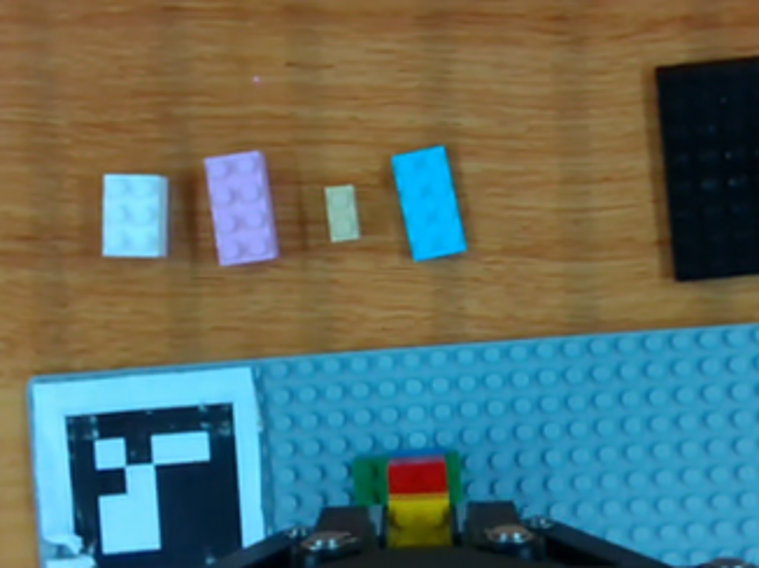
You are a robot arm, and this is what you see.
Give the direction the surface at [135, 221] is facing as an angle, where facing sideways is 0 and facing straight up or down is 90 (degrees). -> 88
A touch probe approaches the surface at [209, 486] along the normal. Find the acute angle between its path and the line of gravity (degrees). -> 1
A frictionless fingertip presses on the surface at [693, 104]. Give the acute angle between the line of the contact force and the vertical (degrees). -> 2
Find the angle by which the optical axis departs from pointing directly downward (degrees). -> 5
